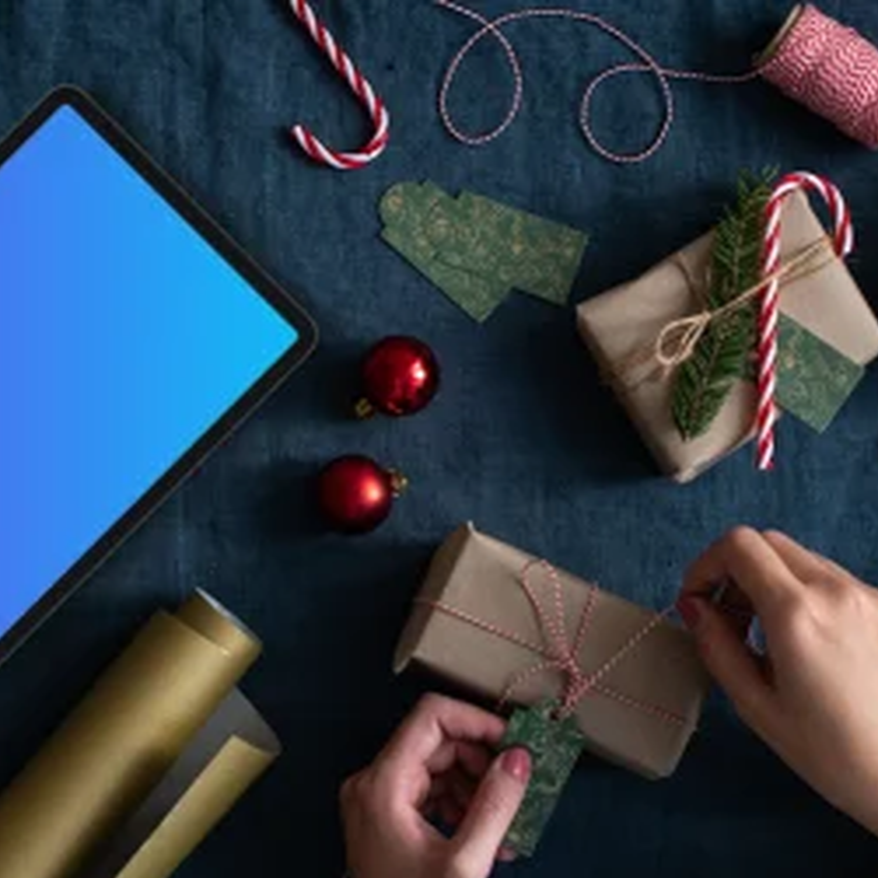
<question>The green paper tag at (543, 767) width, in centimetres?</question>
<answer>3.6 cm</answer>
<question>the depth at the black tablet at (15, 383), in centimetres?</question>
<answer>123.4 cm</answer>
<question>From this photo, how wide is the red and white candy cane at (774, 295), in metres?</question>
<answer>0.044 m</answer>
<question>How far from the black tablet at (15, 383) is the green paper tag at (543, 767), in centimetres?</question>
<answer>31.8 cm</answer>
